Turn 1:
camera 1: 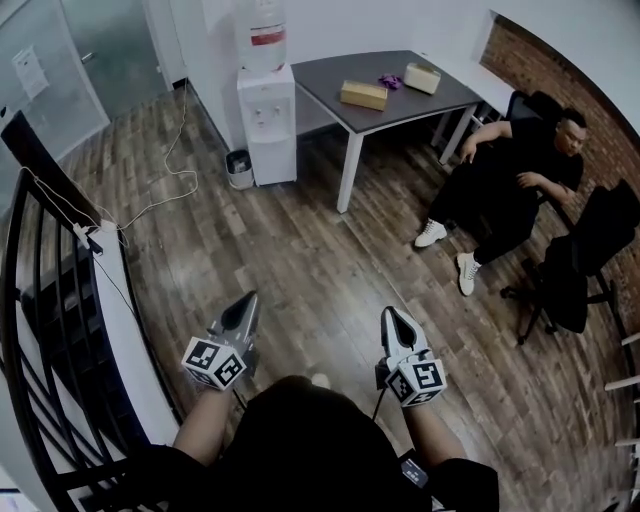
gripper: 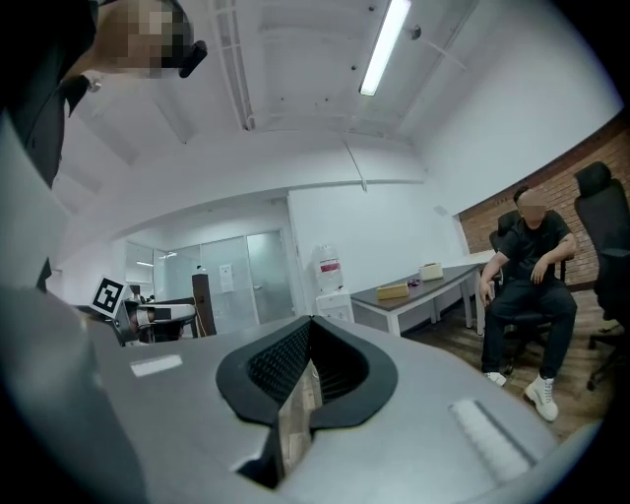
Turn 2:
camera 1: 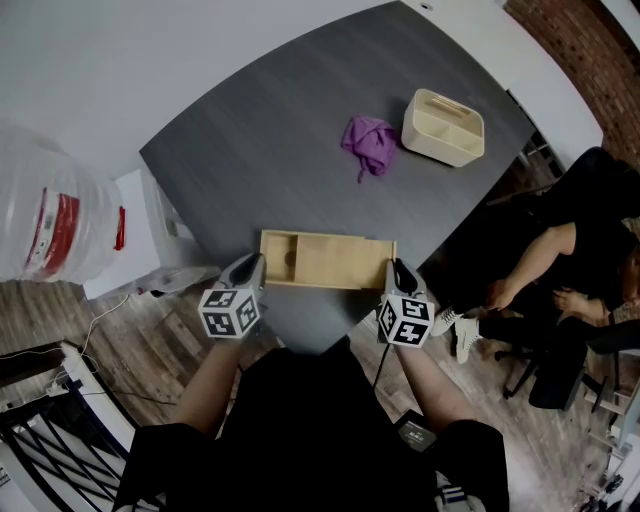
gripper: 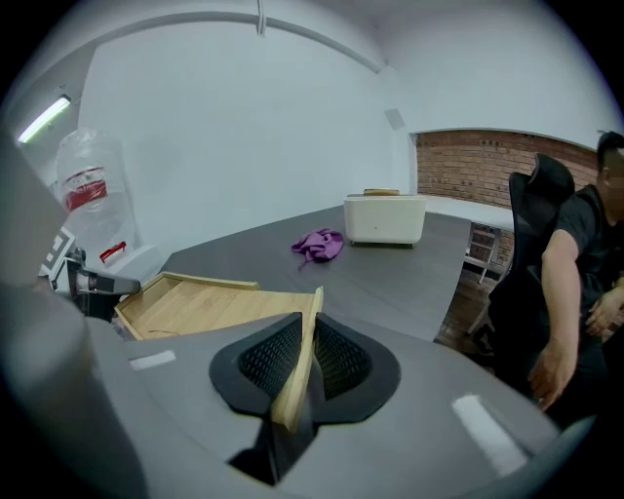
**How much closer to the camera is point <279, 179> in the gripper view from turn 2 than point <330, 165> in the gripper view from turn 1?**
1.12 metres

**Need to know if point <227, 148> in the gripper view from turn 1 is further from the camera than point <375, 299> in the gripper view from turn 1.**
yes

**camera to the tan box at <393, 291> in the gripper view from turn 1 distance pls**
1.00 metres

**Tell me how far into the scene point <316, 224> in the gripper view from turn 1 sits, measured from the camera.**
1.72 metres

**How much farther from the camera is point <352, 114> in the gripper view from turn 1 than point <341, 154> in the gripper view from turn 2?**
0.75 metres

